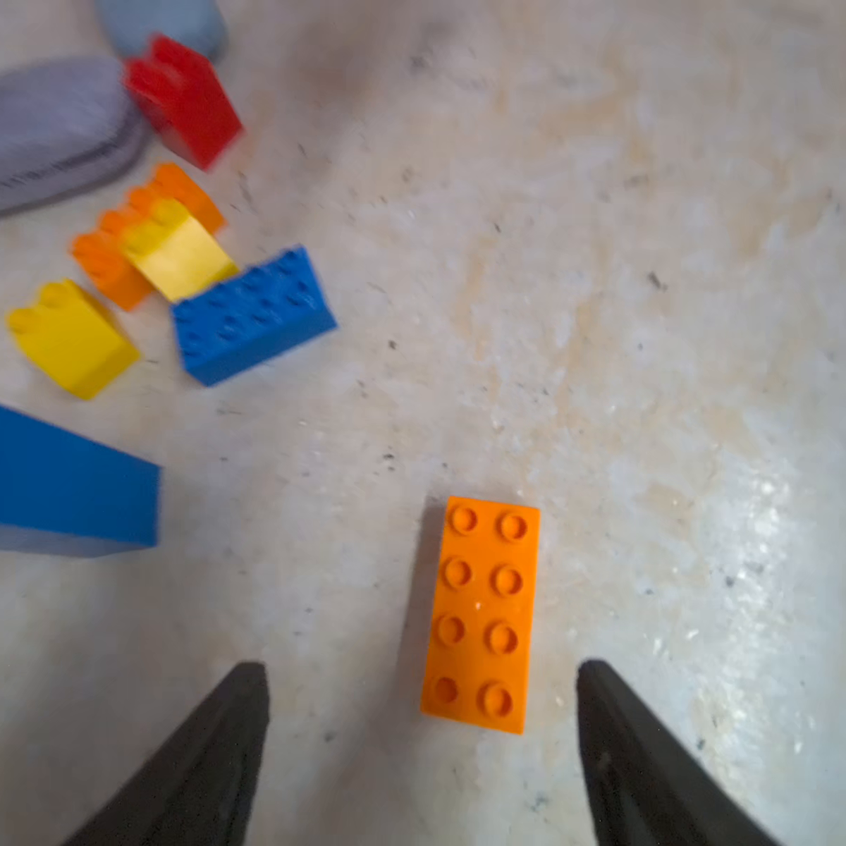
In 3D, how far are the fingertips from the flat orange brick near (481,615) (cm)? Answer in a sentence.
Answer:
The Euclidean distance from the gripper fingertips to the flat orange brick near (481,615) is 5.8 centimetres.
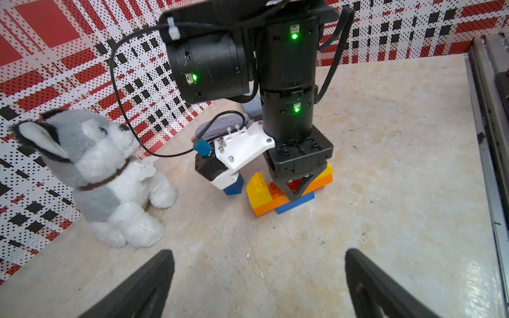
In 3D, how far are the fingertips from the yellow prong near (257,186) (cm)? Answer in a sentence.
Answer:
The Euclidean distance from the gripper fingertips to the yellow prong near (257,186) is 15.8 centimetres.
